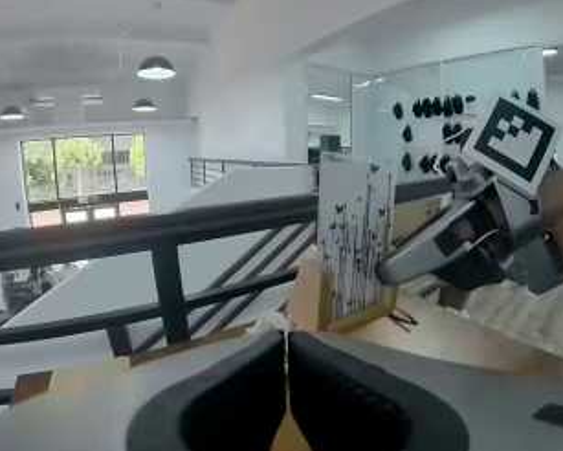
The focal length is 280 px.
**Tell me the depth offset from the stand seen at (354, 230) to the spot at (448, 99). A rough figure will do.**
About 2.9 m.

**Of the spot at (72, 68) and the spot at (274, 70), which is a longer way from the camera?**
The spot at (72, 68).

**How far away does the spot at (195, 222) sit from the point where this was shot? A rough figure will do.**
About 0.6 m.

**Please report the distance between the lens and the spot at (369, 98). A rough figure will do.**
About 4.2 m.

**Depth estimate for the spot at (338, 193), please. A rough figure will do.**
About 0.2 m.

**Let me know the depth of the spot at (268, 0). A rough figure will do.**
About 2.9 m.

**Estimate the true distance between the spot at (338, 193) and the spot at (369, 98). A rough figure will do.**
About 4.7 m.

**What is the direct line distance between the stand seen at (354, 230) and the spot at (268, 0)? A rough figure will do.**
About 3.9 m.

